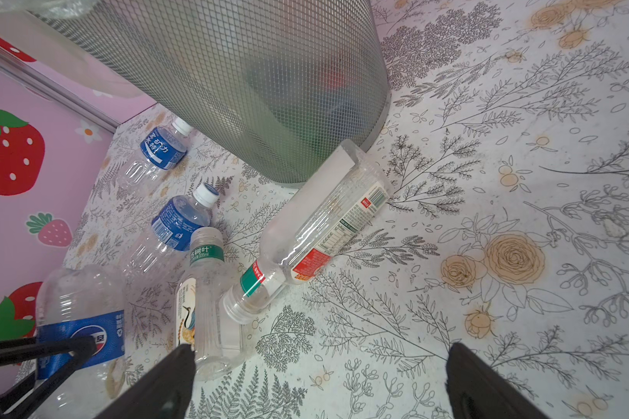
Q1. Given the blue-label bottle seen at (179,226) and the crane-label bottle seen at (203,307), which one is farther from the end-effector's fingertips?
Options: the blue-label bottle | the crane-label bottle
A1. the blue-label bottle

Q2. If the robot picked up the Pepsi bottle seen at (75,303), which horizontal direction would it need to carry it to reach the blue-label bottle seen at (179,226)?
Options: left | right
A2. right

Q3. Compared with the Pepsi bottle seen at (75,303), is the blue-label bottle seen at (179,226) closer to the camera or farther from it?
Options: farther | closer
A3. farther

